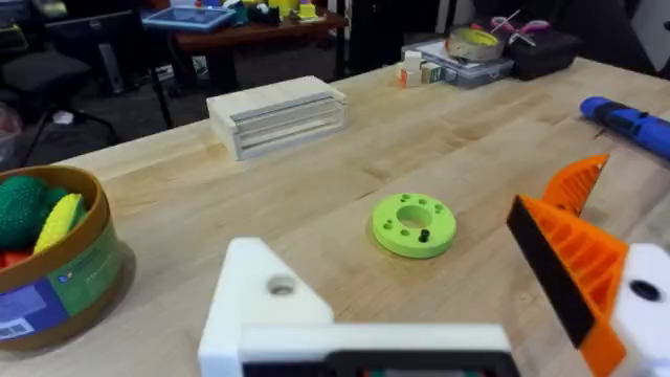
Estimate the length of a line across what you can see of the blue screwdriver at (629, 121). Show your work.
Actual span ≈ 4.3 cm
Edge pixels: (623, 136), (636, 109)
Apparent span = √((636 − 623)² + (136 − 109)²) = 30 px
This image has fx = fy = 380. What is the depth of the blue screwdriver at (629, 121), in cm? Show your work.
Distance from the camera = focal length × actual span / apparent span = 380 × 4.3 / 30 = 54.5 cm
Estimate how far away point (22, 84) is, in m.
1.844
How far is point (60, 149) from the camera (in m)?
2.212
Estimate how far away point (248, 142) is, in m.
0.541
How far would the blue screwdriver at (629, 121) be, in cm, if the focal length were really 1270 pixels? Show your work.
Distance from the camera = focal length × actual span / apparent span = 1270 × 4.3 / 30 = 182.0 cm
